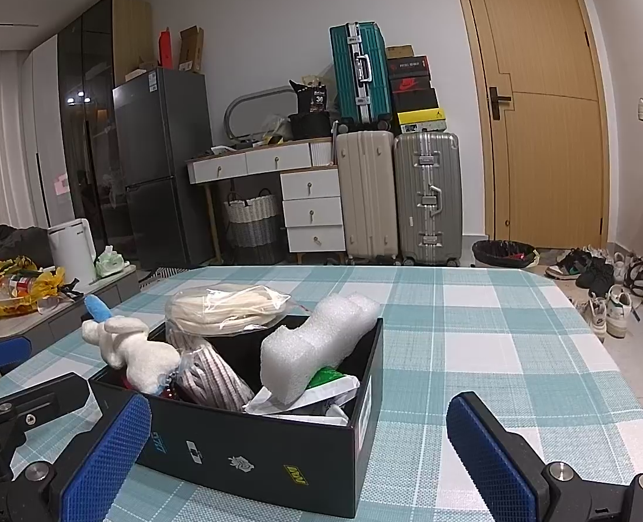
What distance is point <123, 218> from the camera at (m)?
Roughly 2.553 m from the viewpoint.
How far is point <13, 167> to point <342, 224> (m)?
Around 3.185 m.
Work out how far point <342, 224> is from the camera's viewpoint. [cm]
That's 204.1 cm.
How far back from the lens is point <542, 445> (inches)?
Approximately 7.7 in.
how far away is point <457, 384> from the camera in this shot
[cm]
Approximately 28.5 cm.
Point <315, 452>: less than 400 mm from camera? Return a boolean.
True
